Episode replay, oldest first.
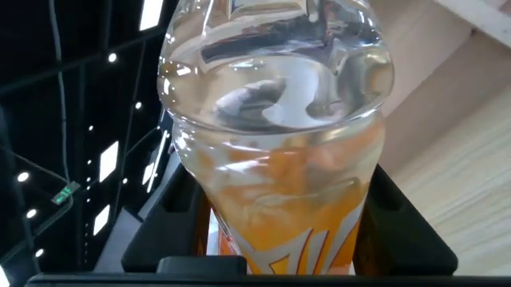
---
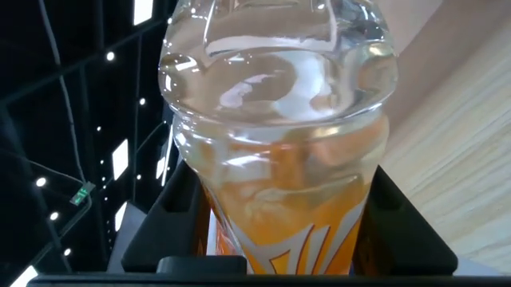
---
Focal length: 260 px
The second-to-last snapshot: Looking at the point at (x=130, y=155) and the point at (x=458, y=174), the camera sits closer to the point at (x=458, y=174).
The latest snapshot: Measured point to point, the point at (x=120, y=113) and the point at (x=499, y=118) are 3.23 m apart.
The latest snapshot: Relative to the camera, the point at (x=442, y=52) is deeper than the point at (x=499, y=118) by 0.08 m.
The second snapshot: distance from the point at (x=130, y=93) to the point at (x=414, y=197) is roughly 3.17 m
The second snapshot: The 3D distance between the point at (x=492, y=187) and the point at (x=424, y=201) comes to 0.05 m.
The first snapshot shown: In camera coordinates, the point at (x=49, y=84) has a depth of 2.11 m.
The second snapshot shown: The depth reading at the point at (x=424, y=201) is 0.20 m.
